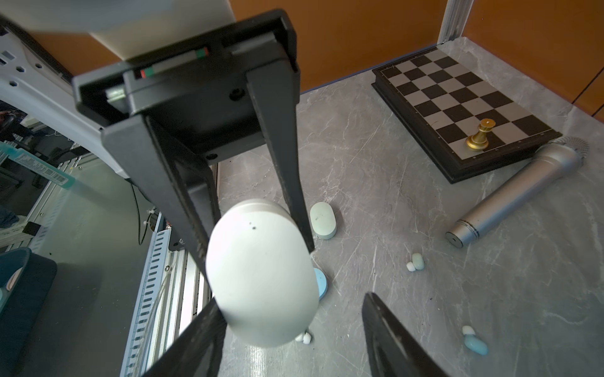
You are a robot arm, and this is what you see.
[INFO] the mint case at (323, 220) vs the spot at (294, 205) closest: the spot at (294, 205)
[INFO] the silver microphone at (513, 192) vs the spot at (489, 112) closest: the silver microphone at (513, 192)
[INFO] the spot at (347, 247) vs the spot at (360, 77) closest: the spot at (347, 247)
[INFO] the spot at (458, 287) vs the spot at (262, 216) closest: the spot at (262, 216)
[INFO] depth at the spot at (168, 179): 89 millimetres
